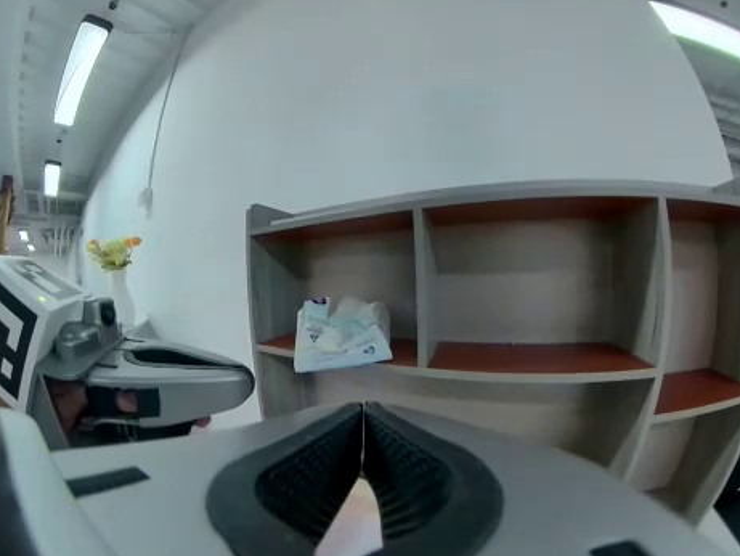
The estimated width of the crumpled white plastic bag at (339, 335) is 13.1 cm.
